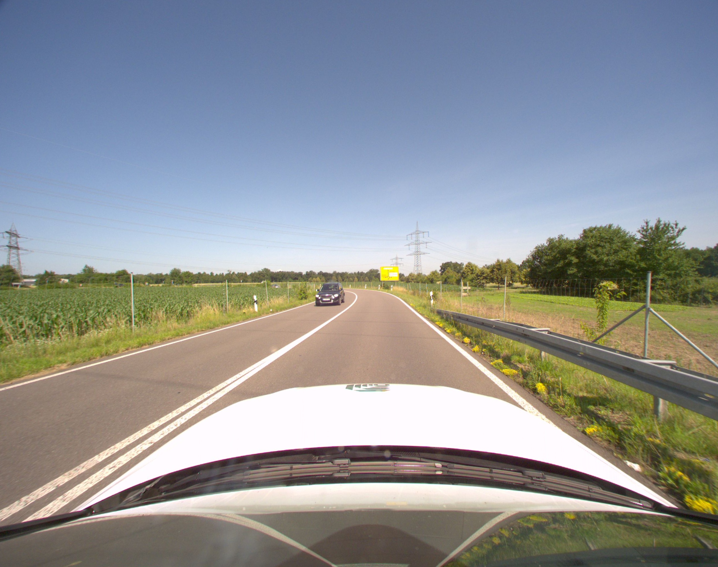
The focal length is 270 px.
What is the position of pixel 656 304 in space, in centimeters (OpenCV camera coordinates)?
(2507, 195, 2299)

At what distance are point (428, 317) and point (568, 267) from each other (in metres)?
33.8

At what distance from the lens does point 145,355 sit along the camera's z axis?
6089mm

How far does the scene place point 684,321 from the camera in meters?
16.4

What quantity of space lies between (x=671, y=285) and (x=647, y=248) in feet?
17.4

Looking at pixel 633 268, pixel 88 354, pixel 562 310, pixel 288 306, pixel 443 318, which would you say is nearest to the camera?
pixel 88 354

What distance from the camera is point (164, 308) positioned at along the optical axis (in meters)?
14.3

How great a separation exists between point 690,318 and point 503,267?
4723 cm

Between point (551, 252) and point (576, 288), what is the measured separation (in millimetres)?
6177

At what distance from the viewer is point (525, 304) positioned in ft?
90.9

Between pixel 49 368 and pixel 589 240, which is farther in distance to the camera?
pixel 589 240

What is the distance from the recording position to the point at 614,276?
31.7 m

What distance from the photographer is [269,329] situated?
9393 mm

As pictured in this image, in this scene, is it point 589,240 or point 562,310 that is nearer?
point 562,310

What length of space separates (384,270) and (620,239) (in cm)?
3229

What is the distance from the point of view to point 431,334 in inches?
301

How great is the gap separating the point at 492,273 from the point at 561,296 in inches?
1230

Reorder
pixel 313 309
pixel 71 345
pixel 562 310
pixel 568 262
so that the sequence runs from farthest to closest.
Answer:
pixel 568 262, pixel 562 310, pixel 313 309, pixel 71 345

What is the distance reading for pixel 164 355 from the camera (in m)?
6.00

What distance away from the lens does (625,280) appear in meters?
29.8

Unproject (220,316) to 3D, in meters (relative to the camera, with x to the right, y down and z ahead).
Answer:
(-6.67, 1.60, 12.53)

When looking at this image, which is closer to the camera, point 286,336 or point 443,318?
point 286,336

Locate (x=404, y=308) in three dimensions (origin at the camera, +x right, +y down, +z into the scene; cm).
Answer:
(226, 148, 1512)
